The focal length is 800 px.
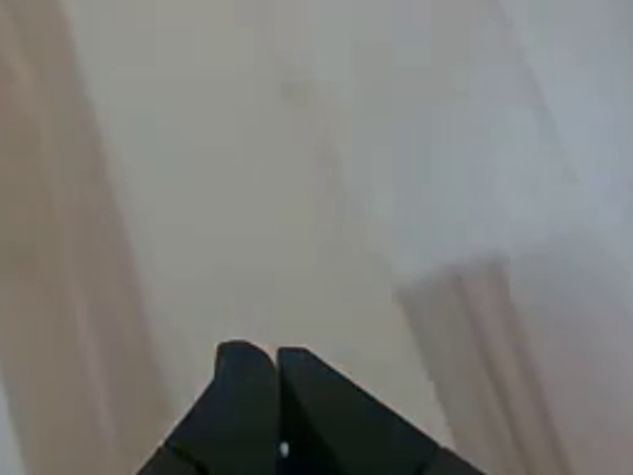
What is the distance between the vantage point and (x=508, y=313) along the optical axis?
0.566 ft

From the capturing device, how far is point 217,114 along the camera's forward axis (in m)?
0.18

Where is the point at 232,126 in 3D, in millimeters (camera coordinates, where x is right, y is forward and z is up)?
(-19, 181, 25)

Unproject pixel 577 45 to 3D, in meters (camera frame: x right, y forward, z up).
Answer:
(0.055, 0.181, 0.041)

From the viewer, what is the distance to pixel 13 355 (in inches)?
6.85

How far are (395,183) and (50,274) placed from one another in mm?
80

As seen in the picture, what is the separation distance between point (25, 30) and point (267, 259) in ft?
0.27

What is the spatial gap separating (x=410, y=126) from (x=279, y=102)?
29 mm

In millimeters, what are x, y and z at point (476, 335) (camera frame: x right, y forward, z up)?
(32, 172, -20)

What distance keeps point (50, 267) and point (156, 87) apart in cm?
4.8

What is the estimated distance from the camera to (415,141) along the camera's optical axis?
17.9 cm

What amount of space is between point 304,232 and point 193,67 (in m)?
0.05

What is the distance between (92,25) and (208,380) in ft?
0.29

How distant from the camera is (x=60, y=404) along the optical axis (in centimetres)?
17.2

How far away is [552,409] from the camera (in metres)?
0.17

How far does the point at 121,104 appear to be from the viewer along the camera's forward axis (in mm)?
183

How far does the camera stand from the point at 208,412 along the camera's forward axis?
3.27 inches

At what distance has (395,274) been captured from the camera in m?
0.17
